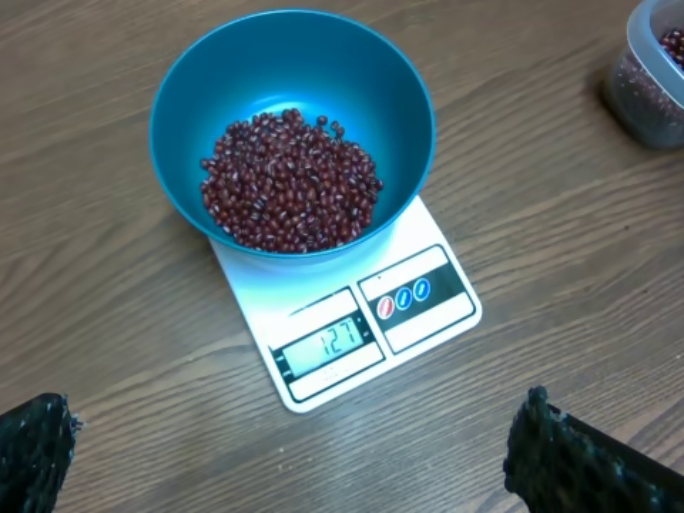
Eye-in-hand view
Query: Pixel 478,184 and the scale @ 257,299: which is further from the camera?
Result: Pixel 478,184
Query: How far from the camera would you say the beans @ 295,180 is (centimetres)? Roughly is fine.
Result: Approximately 31 cm
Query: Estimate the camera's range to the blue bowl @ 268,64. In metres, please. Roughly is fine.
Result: Approximately 0.32 m
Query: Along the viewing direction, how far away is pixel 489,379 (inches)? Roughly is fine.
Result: Approximately 13 in
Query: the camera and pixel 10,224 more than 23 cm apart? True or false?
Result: True
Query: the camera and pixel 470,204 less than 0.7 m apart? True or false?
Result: True
